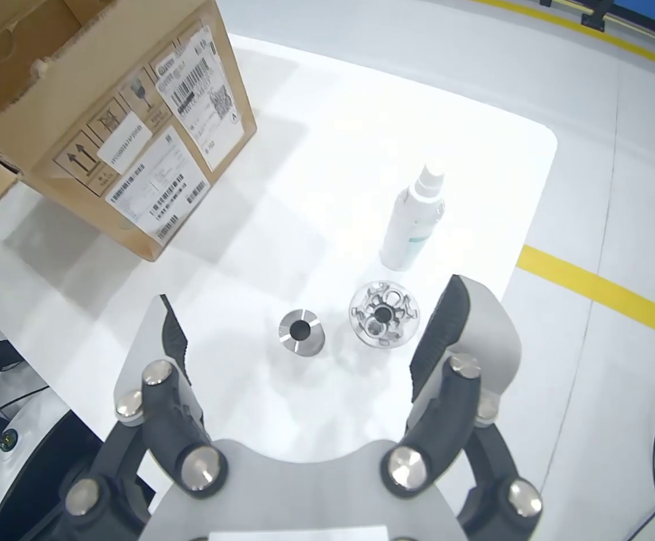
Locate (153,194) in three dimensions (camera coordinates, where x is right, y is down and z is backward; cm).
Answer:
(-18.3, -7.7, -28.0)

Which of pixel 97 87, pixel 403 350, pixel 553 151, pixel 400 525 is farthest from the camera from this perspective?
pixel 553 151

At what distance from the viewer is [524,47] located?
4.595ft

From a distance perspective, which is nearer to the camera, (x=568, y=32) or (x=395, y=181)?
(x=395, y=181)

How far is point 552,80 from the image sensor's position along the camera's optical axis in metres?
1.31

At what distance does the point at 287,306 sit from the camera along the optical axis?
0.30m

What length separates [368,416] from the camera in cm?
25.8

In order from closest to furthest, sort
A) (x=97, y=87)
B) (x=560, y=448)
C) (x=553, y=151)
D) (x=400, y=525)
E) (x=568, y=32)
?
(x=400, y=525) → (x=97, y=87) → (x=553, y=151) → (x=560, y=448) → (x=568, y=32)

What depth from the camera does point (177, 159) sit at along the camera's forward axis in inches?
11.27

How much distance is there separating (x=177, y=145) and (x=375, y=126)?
0.822ft

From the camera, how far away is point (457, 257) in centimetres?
30.4

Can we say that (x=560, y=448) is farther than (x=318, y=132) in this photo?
Yes

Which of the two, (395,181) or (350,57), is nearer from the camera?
(395,181)

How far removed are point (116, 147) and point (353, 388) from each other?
0.30 metres

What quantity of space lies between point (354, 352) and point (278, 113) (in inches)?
13.64

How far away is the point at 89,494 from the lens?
2.34 inches

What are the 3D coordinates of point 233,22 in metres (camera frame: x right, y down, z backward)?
(-0.588, -1.545, -1.612)

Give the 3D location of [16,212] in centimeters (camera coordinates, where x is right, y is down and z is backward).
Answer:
(-45.5, -8.4, -36.2)

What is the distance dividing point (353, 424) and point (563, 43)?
2220 mm

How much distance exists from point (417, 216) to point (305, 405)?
20.0 cm

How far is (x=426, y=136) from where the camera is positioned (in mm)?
364

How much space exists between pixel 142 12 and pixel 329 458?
395 millimetres

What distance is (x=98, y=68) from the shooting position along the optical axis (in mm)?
177
